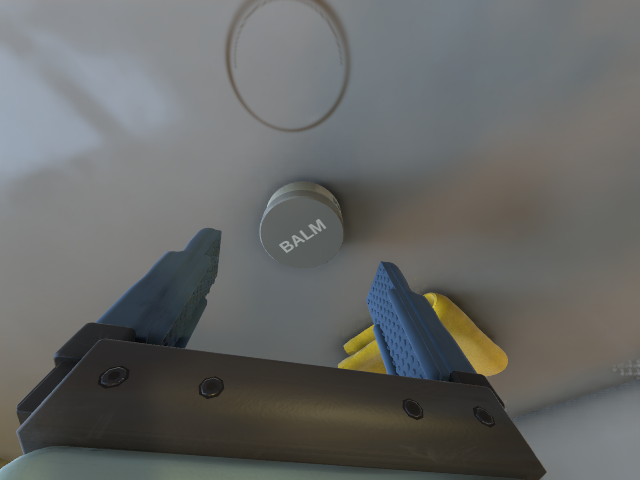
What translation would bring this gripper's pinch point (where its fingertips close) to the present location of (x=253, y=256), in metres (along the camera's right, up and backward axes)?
(-0.044, 0.002, -0.075)

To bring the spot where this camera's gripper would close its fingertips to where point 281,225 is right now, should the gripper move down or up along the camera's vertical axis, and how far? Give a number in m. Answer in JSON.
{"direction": "up", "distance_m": 0.025}

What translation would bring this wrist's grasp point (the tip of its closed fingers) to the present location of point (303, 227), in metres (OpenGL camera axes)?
(0.001, 0.024, -0.026)

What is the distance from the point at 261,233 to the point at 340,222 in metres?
0.052

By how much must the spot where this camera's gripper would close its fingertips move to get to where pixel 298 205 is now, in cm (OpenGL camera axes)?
(-0.2, 3.7, -1.7)

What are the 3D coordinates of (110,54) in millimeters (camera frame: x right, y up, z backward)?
(-117, 104, -152)

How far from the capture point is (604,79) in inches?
6.43

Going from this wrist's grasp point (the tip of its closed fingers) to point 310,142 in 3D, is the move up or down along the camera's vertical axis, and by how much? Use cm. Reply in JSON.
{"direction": "up", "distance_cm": 8.0}

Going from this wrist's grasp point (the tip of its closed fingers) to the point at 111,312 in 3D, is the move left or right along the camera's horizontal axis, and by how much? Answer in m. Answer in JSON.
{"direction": "left", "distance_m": 0.047}

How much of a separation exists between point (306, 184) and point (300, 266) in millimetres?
58

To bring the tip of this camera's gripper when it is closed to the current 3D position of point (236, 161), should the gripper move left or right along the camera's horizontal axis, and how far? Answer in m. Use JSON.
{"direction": "left", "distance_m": 0.045}

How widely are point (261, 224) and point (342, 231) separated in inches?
2.09

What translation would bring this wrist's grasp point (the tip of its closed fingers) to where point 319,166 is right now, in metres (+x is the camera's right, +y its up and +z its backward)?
(0.011, 0.066, -0.036)

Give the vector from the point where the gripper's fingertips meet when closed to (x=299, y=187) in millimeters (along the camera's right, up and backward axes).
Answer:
(-2, 50, -28)

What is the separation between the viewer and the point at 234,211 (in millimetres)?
205

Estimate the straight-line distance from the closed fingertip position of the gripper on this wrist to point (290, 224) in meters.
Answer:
0.036

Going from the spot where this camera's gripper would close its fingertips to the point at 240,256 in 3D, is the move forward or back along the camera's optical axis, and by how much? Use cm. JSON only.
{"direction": "forward", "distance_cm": 7.5}

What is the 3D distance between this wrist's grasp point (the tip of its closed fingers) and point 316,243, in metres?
0.036

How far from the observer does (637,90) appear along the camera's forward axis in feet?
0.548

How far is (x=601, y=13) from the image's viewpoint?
147 millimetres
